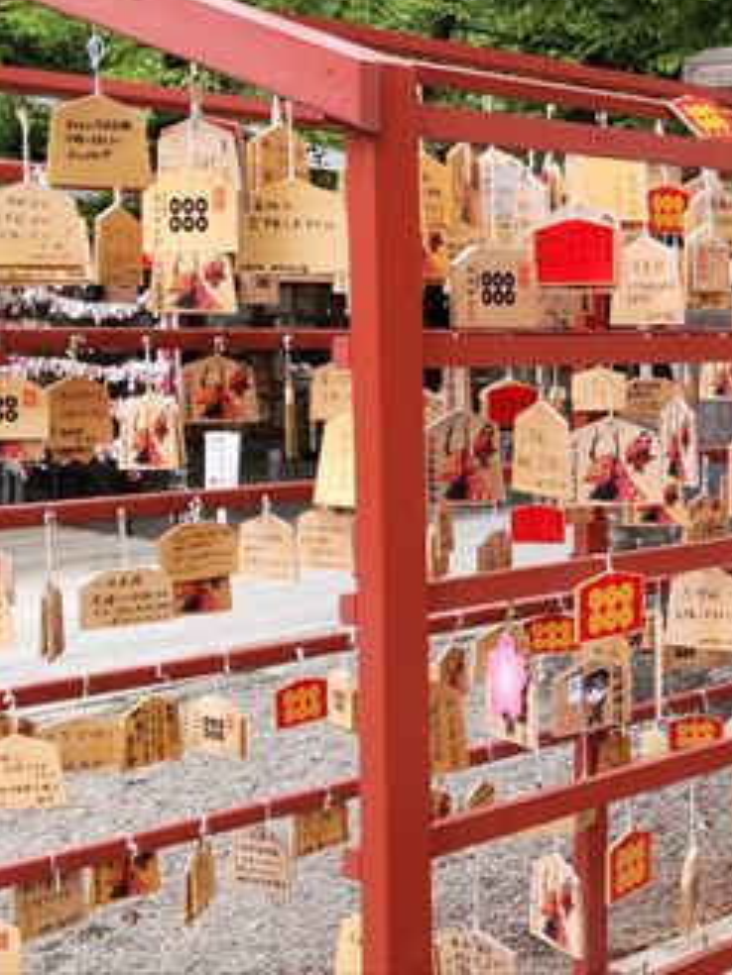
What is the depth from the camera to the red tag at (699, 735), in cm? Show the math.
Edge pixels: (667, 738), (724, 725)
Real size across the view ≈ 13.5 cm
Size in pixels = √((724 − 667)² + (738 − 725)²) = 58 px
Focal length ≈ 1640 px
Distance = focal length × real size ÷ size in pixels = 1640 × 13.5 ÷ 58 = 381.7 cm
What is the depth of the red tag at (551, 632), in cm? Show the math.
Edge pixels: (524, 634), (575, 634)
Real size across the view ≈ 9.9 cm
Size in pixels = 575 − 524 = 51 px
Distance = focal length × real size ÷ size in pixels = 1640 × 9.9 ÷ 51 = 318.4 cm
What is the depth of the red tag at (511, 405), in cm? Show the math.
Edge pixels: (480, 396), (538, 396)
Real size across the view ≈ 11.6 cm
Size in pixels = 538 − 480 = 58 px
Distance = focal length × real size ÷ size in pixels = 1640 × 11.6 ÷ 58 = 328.0 cm
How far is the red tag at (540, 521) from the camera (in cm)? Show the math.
Edge pixels: (507, 524), (566, 524)
Real size across the view ≈ 13.1 cm
Size in pixels = 566 − 507 = 59 px
Distance = focal length × real size ÷ size in pixels = 1640 × 13.1 ÷ 59 = 364.1 cm
